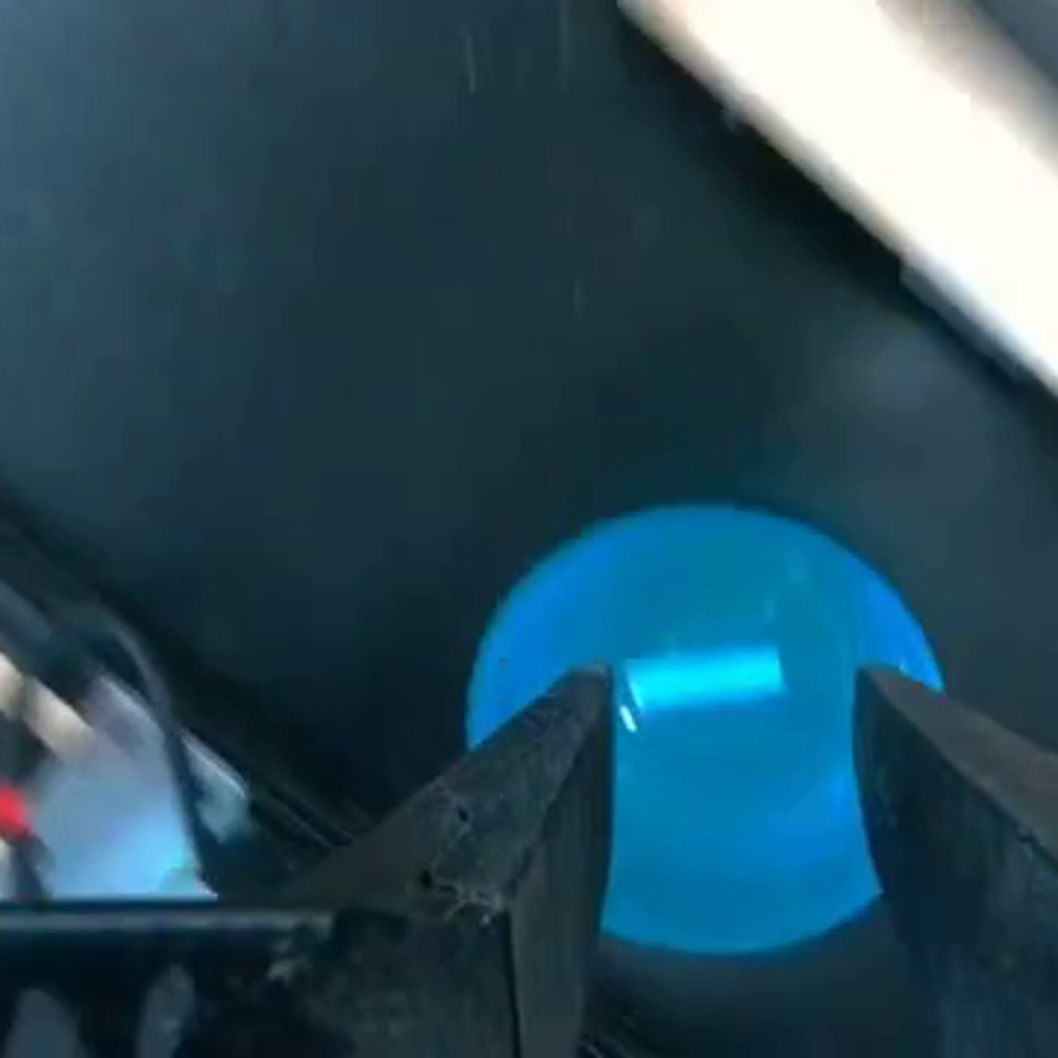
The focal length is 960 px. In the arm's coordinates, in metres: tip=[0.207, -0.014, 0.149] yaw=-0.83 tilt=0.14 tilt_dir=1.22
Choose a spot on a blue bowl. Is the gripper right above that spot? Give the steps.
Blue bowl: at (700, 721)
Spot straight below the gripper: (726, 479)
Error right in the image ≈ -0.007 m
Error up in the image ≈ -0.072 m
Image right, in the arm's axes = (cos(yaw), sin(yaw)) = (cos(-0.83), sin(-0.83)) = (0.675, -0.738)
Image up, in the arm's axes = (-sin(yaw), cos(yaw)) = (0.738, 0.675)
Move = error right * image right + error up * image up = -0.007 * (0.675, -0.738) + (-0.072) * (0.738, 0.675) = (-0.058, -0.043) m
Target = tip + move = (0.207, -0.014) + (-0.058, -0.043) = (0.149, -0.057) m
Length of the move = sqrt((-0.058)^2 + (-0.043)^2) = 0.072 m
Lined up (within 0.02 m)? 0.072 >= 0.02, so no
